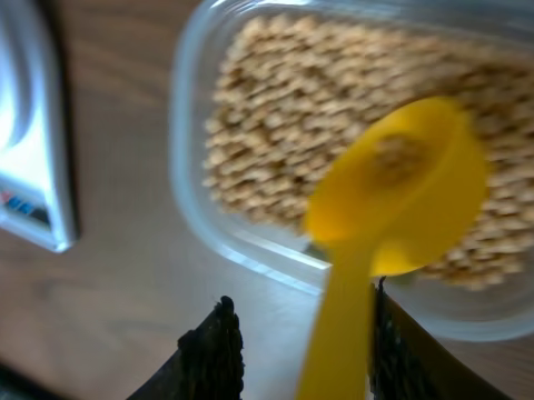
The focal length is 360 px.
Is the target, the scale seen at column 2, row 171, left or right of where the fingers are?
left
Forward gap along the approach axis between gripper tips and the scale seen at column 2, row 171? I need it in cm.
20.0 centimetres
